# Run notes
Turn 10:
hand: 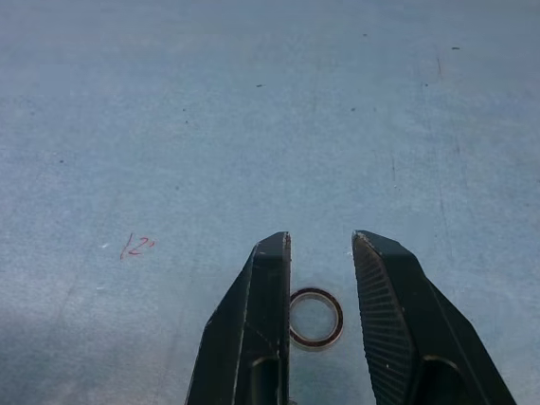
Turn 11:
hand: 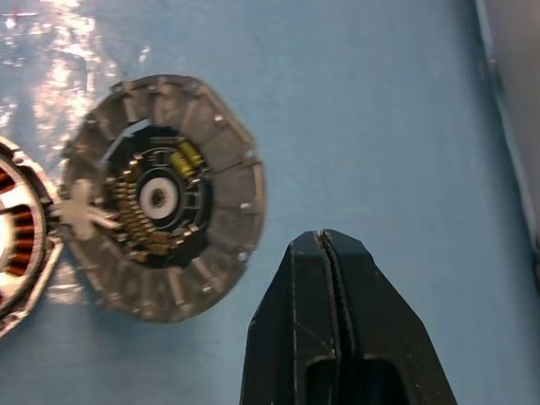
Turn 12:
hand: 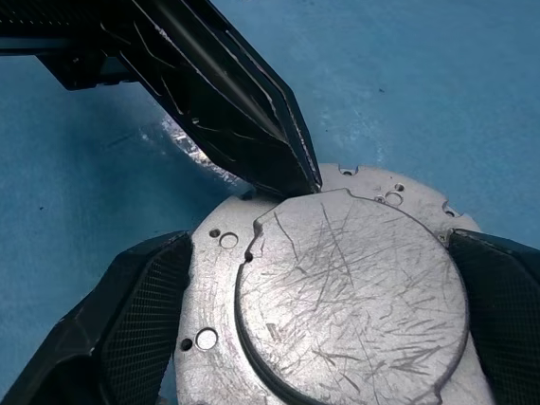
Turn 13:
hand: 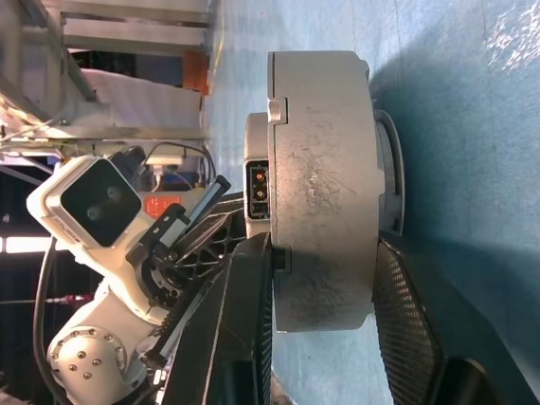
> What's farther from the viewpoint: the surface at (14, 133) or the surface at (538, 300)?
the surface at (14, 133)
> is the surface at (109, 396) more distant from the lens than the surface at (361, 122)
yes
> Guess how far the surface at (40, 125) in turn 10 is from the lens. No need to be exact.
about 0.20 m
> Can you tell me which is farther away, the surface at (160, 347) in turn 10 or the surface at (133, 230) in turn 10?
the surface at (133, 230) in turn 10
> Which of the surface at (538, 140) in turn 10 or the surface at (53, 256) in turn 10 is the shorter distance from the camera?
the surface at (53, 256) in turn 10
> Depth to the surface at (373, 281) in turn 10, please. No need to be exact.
about 0.08 m
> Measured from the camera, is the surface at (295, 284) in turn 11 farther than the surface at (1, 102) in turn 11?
no
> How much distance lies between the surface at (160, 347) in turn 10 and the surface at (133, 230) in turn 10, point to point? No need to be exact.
about 0.05 m
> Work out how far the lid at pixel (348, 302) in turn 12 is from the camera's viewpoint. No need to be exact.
about 0.08 m
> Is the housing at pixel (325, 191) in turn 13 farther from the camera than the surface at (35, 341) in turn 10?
no
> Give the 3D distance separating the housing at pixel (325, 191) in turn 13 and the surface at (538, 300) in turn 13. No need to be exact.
about 0.05 m
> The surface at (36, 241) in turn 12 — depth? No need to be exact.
about 0.15 m
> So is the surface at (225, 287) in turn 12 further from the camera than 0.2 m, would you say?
no
